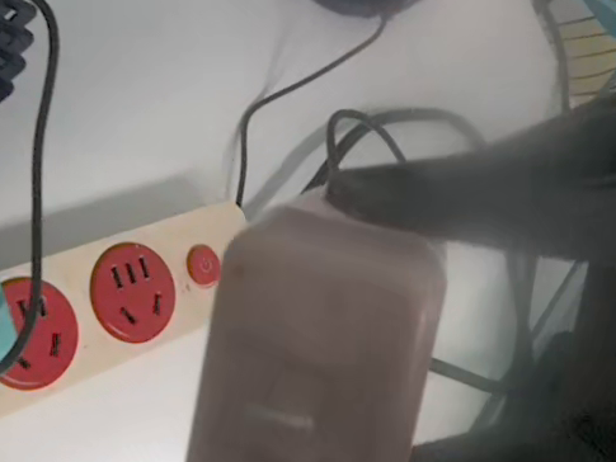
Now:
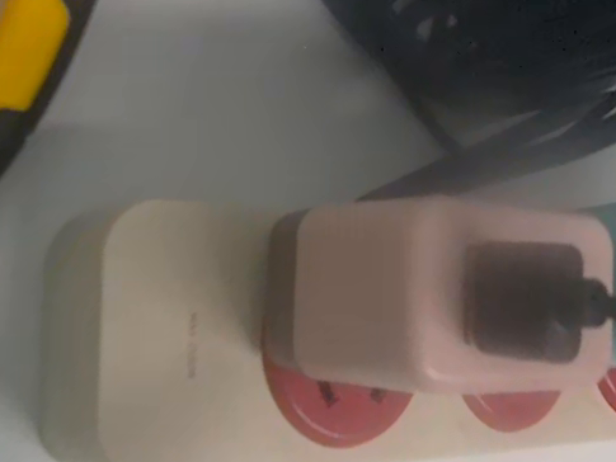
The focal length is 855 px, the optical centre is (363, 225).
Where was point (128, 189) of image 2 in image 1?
out of view
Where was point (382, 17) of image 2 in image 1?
out of view
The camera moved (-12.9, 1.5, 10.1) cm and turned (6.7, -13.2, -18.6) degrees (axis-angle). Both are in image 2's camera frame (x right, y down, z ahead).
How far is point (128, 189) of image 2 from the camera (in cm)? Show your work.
In image 1: out of view, so can't triangulate
Estimated depth ≈ 16.9 cm
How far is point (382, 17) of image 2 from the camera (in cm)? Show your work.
In image 1: out of view, so can't triangulate
Estimated depth ≈ 19.1 cm
